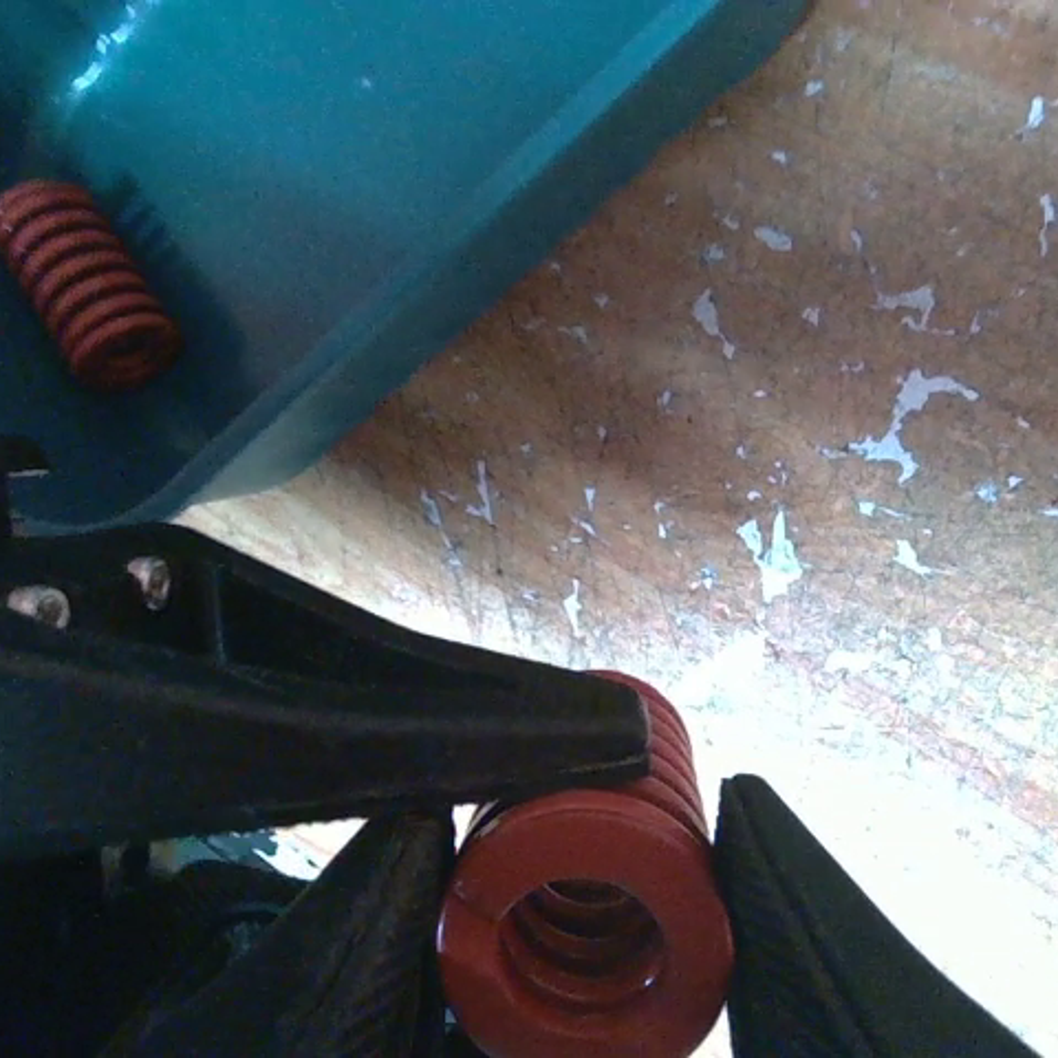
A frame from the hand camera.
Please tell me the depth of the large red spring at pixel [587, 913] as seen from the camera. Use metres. 0.098 m
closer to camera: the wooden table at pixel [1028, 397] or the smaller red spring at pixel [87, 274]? The wooden table
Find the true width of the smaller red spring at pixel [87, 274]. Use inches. 1.1 in
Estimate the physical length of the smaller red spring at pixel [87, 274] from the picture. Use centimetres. 5.9 cm
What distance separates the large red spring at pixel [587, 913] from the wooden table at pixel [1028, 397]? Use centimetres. 14.9 cm
